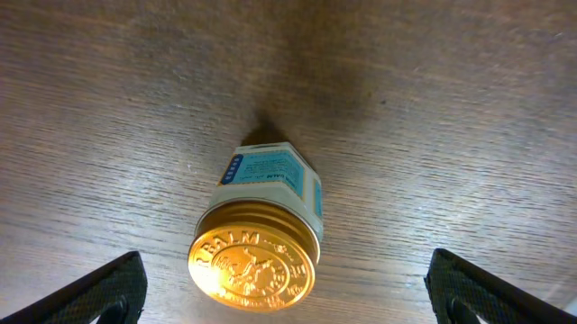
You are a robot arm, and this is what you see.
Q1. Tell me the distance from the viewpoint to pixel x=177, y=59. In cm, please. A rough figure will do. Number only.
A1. 11

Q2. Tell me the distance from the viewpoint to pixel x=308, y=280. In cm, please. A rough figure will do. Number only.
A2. 9

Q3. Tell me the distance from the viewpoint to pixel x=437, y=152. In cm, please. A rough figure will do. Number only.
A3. 12

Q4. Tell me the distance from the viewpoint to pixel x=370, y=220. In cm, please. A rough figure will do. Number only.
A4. 14

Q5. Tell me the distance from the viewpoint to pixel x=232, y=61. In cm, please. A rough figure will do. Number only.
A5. 11

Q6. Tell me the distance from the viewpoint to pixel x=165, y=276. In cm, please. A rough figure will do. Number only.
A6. 17

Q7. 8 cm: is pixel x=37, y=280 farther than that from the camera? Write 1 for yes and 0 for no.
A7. 1

